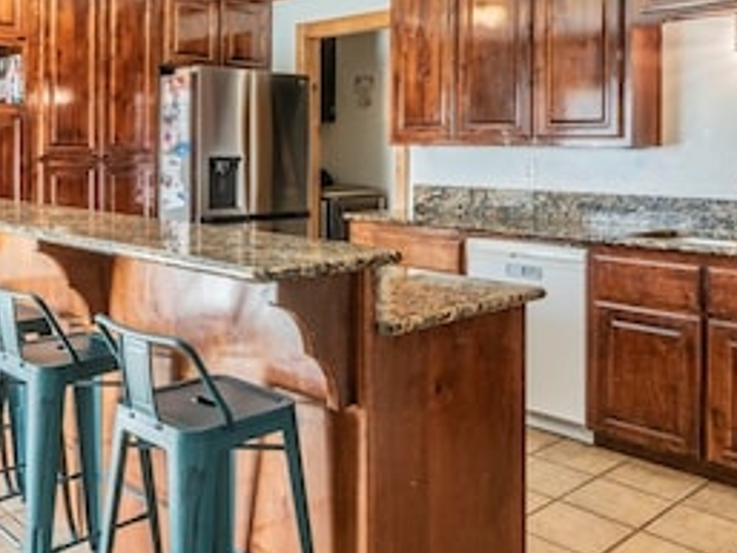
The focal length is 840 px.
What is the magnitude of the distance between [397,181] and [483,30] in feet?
4.00

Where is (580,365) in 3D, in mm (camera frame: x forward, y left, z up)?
(3687, -864, -341)

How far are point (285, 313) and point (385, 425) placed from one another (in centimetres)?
33

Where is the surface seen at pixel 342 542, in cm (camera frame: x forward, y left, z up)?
(195, 7, -56)

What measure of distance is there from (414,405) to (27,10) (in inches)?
142

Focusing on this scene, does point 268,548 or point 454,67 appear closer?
point 268,548

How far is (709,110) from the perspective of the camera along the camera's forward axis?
3739 millimetres

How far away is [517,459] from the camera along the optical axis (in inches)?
91.4

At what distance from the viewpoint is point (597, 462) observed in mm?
3611

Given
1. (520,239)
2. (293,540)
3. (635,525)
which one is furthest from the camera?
(520,239)

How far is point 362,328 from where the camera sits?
5.95 feet

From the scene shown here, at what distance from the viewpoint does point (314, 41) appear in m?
5.51

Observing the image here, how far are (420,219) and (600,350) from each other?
3.57 ft

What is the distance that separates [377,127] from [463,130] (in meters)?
2.66

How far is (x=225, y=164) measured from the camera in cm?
506

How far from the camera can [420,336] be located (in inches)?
77.2

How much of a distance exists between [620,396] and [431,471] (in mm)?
1767

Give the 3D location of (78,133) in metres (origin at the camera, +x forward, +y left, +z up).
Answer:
(4.73, 1.71, 0.84)

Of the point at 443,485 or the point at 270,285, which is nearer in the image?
the point at 270,285

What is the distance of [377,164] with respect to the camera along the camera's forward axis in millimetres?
6838

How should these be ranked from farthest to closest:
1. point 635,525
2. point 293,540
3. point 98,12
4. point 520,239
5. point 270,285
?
1. point 98,12
2. point 520,239
3. point 635,525
4. point 293,540
5. point 270,285

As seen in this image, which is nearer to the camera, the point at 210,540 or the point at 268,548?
the point at 210,540

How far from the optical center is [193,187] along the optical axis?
195 inches
